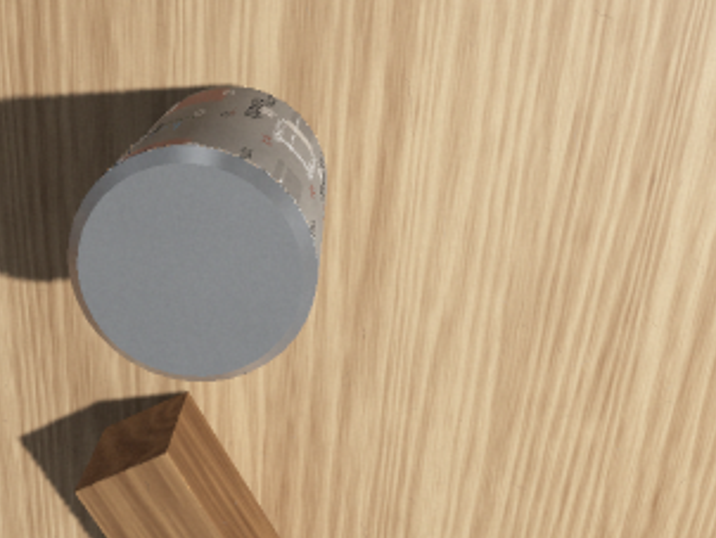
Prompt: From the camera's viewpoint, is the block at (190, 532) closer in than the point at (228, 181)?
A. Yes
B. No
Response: B

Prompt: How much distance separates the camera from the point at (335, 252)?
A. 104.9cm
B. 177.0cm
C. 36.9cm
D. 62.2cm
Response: C

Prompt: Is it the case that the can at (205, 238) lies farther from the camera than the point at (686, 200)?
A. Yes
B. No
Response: B

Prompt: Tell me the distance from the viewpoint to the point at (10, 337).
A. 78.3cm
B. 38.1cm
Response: B

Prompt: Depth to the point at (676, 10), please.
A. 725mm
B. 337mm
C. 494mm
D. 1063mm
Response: B

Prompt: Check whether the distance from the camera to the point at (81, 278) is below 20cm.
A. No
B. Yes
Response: A

